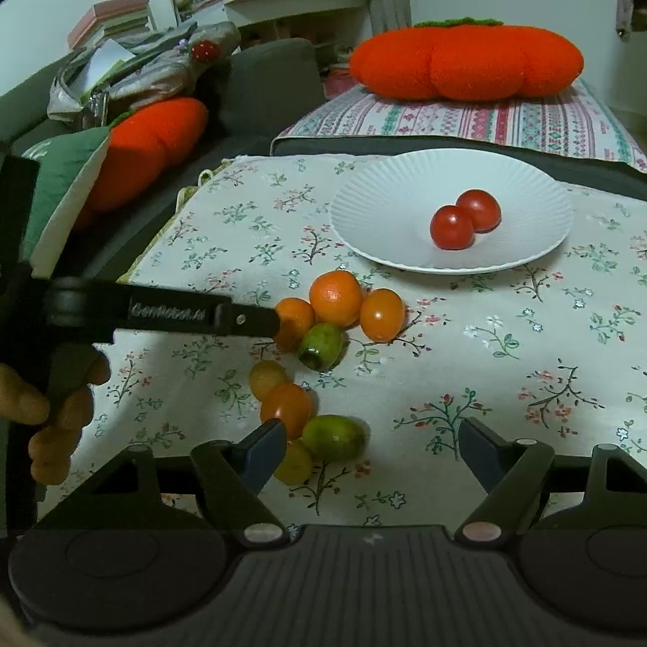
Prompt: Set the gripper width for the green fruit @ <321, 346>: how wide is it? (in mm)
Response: Around 29 millimetres, I'd say.

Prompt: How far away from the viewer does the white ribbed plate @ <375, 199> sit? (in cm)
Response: About 33.9 centimetres from the camera.

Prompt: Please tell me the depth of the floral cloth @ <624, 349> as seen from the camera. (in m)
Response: I'd estimate 0.223 metres.

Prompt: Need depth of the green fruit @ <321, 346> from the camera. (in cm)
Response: Approximately 24.2 centimetres.

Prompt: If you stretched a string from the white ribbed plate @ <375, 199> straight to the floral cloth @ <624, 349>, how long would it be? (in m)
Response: Around 0.255 metres.

